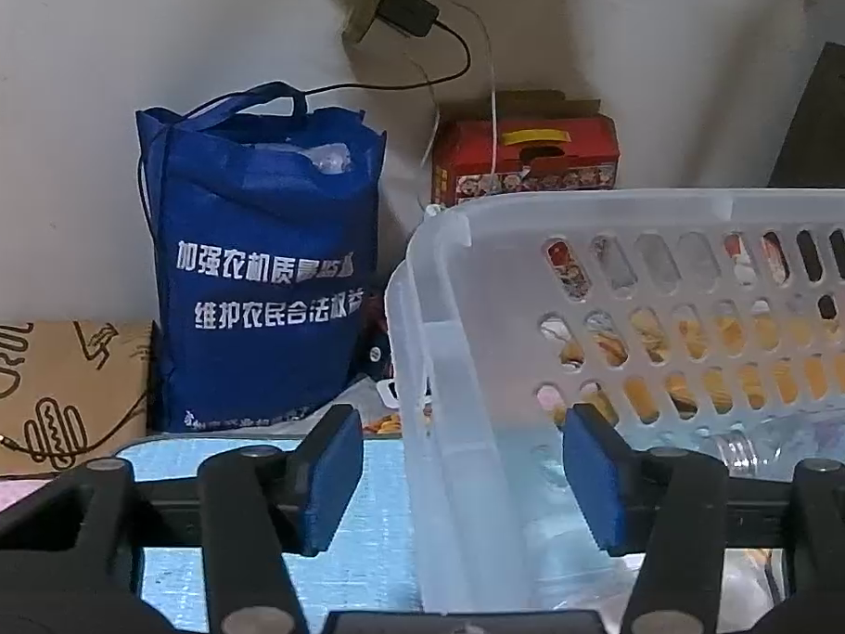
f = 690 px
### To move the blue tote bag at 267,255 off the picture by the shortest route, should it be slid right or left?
left

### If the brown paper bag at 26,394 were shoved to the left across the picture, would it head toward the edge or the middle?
the edge

